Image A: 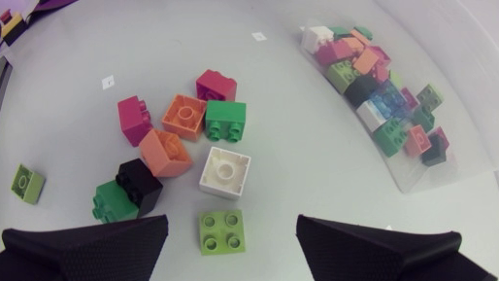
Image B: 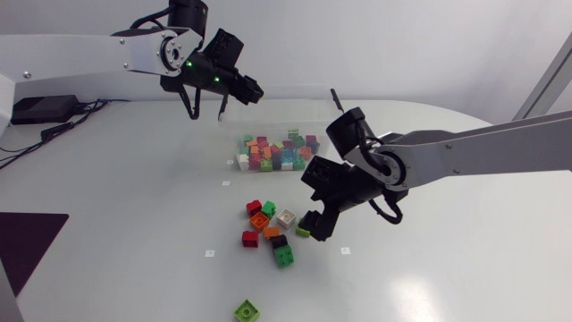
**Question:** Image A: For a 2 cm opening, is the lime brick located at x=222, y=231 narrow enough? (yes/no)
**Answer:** No

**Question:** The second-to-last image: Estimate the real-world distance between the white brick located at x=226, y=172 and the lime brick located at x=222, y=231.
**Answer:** Approx. 4.6 cm

